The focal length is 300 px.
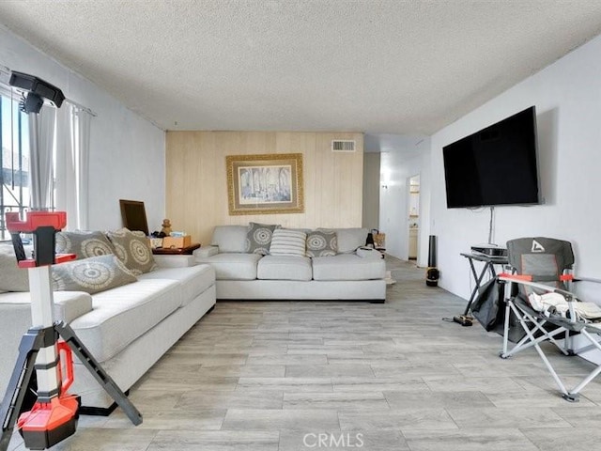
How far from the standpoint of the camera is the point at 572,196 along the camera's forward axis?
2297 millimetres

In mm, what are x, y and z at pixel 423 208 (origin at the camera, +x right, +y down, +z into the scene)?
(2563, -363, 6207)

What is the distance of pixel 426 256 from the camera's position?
607 centimetres

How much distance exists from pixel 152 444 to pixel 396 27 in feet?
9.08

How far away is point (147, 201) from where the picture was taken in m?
4.08

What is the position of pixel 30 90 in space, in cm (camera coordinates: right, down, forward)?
(-113, -56, 124)

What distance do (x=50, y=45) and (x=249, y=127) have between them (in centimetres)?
238

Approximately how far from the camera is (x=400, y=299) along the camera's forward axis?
377 cm

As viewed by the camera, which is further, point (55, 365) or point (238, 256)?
point (238, 256)

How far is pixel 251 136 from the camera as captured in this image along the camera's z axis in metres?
4.57

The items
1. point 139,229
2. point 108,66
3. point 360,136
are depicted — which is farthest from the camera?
point 360,136

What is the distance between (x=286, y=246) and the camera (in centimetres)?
403

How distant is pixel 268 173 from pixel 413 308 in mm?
2772

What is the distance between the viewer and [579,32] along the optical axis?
6.73ft

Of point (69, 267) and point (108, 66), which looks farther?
point (108, 66)

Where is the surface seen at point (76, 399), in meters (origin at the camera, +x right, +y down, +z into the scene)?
(-0.99, 0.77, 1.32)

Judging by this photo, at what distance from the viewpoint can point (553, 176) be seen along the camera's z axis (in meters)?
2.47

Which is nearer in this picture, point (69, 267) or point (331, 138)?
point (69, 267)

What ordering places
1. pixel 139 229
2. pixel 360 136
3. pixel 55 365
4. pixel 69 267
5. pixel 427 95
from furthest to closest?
pixel 360 136
pixel 139 229
pixel 427 95
pixel 69 267
pixel 55 365

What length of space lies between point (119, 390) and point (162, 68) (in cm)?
249

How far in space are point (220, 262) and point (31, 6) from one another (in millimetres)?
2607

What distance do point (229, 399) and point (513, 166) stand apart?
2892mm

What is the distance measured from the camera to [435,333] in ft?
8.76
